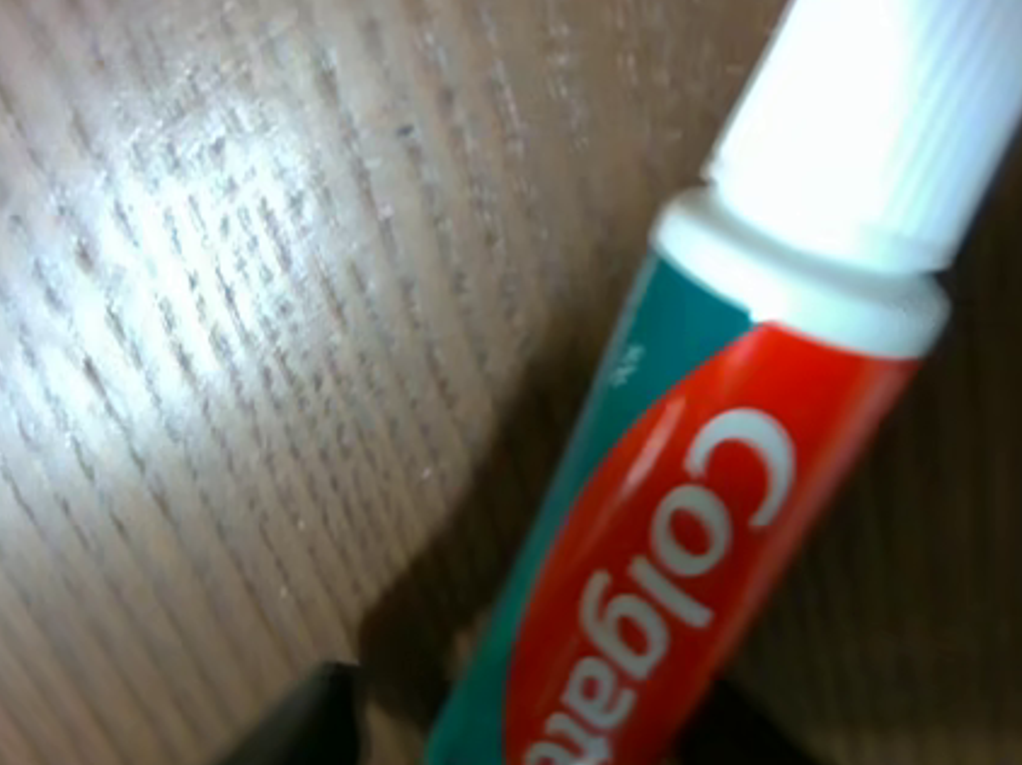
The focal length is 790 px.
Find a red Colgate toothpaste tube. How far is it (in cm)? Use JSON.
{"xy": [785, 313], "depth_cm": 5.3}
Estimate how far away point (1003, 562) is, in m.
0.084
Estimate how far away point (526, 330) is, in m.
0.079
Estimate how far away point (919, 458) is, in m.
0.079
